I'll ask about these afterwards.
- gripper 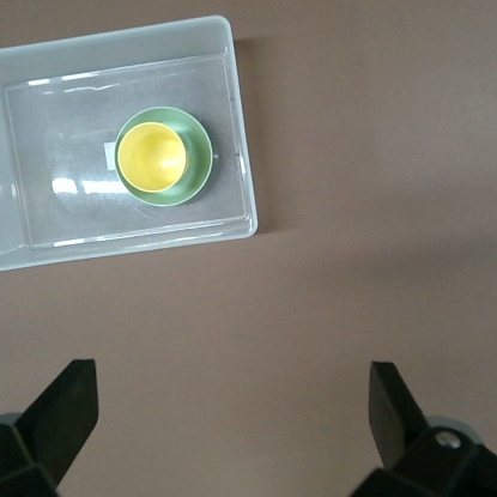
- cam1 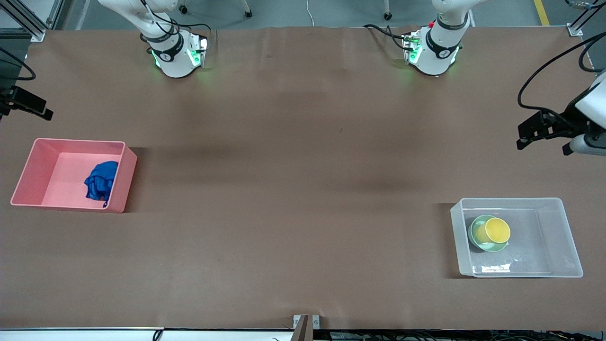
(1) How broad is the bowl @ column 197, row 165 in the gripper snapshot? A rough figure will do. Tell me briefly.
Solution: Maybe 11 cm.
